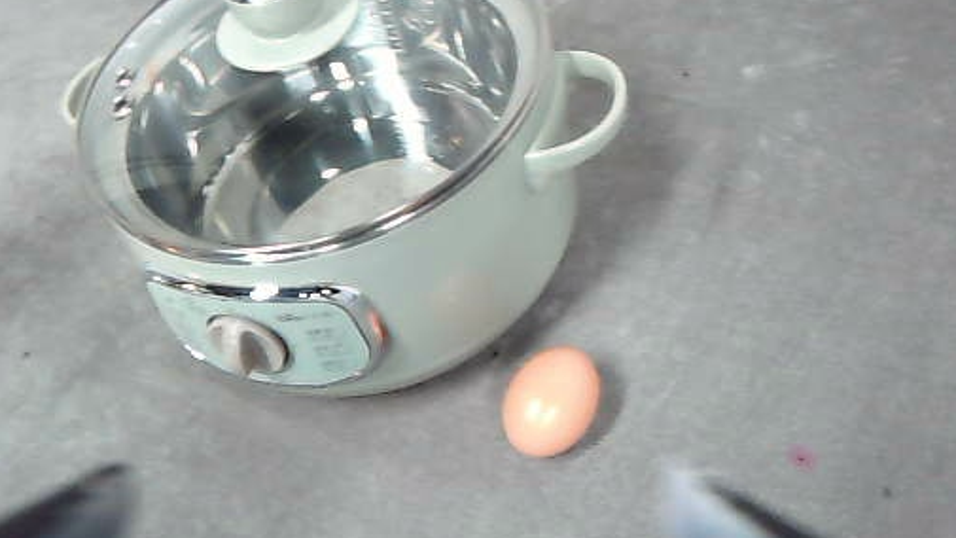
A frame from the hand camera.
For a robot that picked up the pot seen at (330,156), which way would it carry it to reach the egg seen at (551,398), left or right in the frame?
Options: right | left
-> right
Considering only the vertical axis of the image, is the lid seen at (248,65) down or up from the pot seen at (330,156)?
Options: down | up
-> up
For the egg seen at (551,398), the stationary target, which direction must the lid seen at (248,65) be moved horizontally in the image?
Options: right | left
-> right
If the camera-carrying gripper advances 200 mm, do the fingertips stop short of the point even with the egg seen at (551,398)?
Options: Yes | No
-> Yes
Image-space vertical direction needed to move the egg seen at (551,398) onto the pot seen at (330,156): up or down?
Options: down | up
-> up
